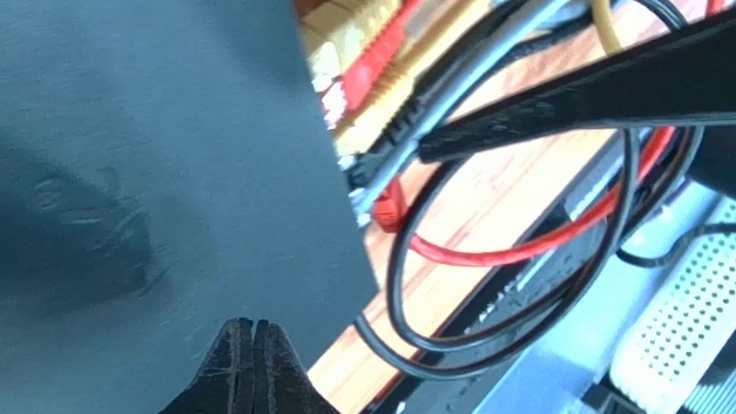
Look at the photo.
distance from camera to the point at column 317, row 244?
approximately 188 mm
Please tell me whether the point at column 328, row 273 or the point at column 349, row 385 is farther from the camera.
the point at column 349, row 385
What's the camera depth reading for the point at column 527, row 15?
approximately 225 mm
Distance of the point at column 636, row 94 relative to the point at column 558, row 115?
approximately 14 mm
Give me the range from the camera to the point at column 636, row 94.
approximately 128 mm
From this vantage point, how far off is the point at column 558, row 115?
approximately 137 mm
